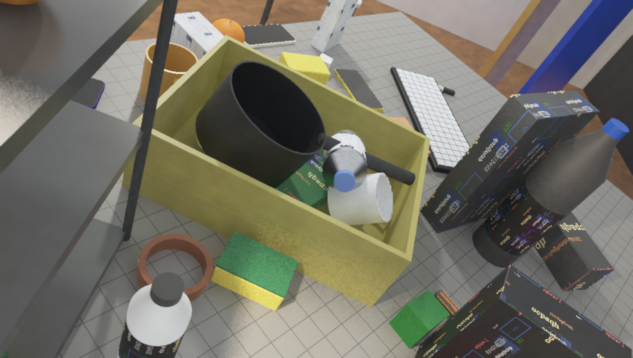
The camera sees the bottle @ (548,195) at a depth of 77.8 cm.
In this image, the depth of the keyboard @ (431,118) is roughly 113.4 cm.
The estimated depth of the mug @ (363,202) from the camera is 74.4 cm.
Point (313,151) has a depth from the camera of 73.6 cm.
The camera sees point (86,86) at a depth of 80.4 cm.
